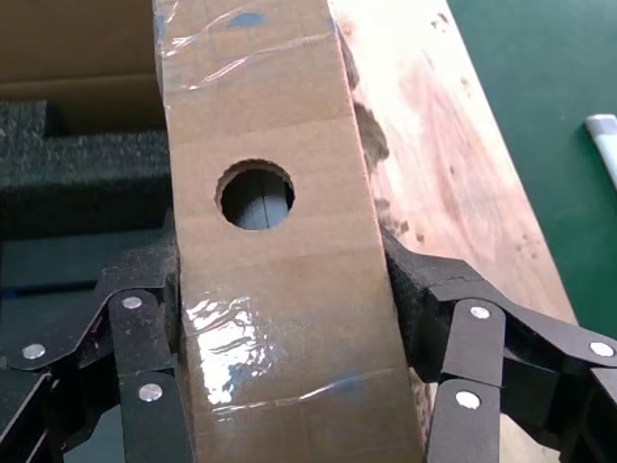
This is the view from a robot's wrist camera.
1. From the viewpoint of this shot, is the spot at (24,169) under 8 inches away?
no
2. Camera distance of the black foam at (35,171)? I need it in inches. A rough figure will do.
I'd estimate 15 inches.
3. Which is the far one, the spot at (549,423) or the spot at (100,56)?
Looks like the spot at (100,56).
4. What depth does the camera see the spot at (289,100) at? I need it in inches. A rough figure will do.
It's about 6 inches away.
5. Is the spot at (384,403) farther from the camera than the spot at (272,9), or is it the other way around?
The spot at (272,9) lies farther out.
6. Say the depth of the spot at (90,247). I need it in inches. A rough figure will do.
I'd estimate 17 inches.
